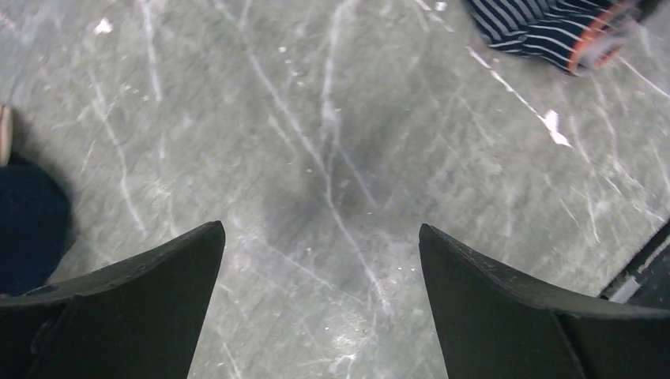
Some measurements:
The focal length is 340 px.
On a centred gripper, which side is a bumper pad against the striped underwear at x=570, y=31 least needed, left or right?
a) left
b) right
a)
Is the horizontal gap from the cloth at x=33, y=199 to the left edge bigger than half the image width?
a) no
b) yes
a)
